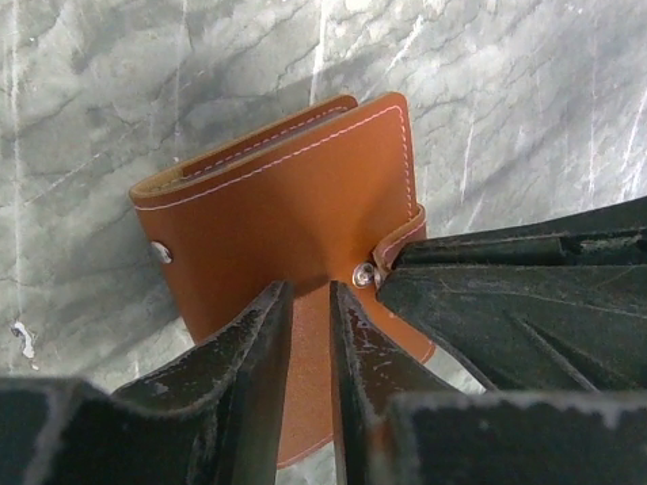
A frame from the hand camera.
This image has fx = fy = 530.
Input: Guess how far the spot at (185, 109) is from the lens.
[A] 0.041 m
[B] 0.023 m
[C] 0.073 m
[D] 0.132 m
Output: [D] 0.132 m
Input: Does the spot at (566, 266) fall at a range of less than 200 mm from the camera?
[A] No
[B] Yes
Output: [B] Yes
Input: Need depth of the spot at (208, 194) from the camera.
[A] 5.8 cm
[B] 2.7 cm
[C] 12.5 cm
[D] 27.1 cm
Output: [C] 12.5 cm
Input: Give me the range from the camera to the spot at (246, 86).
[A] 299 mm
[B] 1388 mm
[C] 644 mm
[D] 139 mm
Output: [D] 139 mm
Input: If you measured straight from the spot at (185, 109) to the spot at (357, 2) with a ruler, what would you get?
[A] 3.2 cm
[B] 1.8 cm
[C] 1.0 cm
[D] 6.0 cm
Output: [D] 6.0 cm
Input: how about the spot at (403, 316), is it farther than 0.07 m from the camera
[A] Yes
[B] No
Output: [A] Yes
